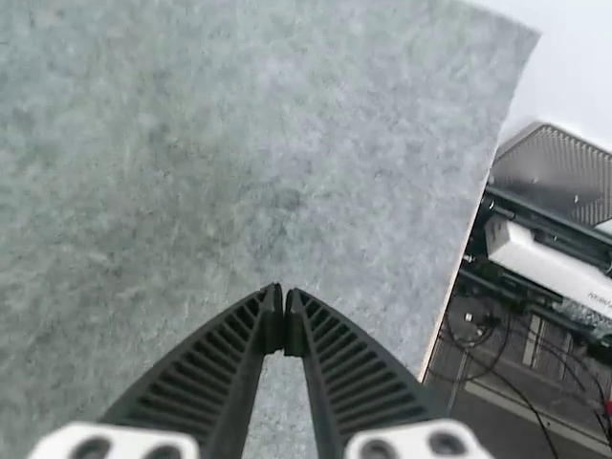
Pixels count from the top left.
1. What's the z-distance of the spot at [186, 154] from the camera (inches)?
approximately 9.0 inches
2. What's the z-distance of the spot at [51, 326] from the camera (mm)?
approximately 196 millimeters
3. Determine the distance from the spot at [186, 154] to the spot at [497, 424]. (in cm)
approximately 107.4 centimeters
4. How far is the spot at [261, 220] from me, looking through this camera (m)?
approximately 0.228 meters
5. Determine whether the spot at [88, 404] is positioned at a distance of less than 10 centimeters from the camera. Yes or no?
no
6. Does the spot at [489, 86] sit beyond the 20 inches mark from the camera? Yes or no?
no
